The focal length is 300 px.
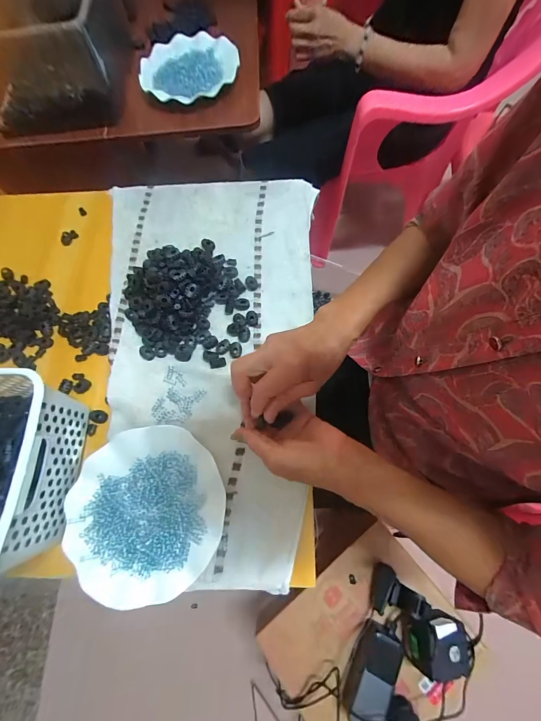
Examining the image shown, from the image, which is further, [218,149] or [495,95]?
[218,149]

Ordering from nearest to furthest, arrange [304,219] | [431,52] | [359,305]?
[359,305] < [304,219] < [431,52]

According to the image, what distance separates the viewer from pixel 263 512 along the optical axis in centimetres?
36.3

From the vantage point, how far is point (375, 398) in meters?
0.406

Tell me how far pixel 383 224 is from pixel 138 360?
3.619 ft

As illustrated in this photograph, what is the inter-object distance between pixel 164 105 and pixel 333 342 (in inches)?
22.09

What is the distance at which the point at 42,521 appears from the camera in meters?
0.324

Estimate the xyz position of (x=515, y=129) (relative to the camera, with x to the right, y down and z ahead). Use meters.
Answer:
(0.195, -0.183, 0.239)

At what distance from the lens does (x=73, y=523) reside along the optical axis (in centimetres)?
34.8

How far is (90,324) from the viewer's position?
455 mm

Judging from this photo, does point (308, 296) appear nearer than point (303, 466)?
No

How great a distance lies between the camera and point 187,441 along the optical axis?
37.4 centimetres

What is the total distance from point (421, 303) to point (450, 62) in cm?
58.8

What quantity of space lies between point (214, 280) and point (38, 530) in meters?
0.366

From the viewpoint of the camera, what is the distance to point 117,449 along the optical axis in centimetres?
37.8

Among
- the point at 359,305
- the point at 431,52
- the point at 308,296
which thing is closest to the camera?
the point at 359,305

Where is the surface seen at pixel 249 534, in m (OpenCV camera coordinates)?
(-0.025, 0.205, 0.355)

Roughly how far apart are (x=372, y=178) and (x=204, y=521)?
890mm

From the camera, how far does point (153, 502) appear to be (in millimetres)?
359

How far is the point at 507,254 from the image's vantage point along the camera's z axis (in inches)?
9.05

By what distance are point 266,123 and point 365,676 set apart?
107.4cm

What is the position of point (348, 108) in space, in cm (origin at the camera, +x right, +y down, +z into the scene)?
(18.3, -59.1, 70.7)
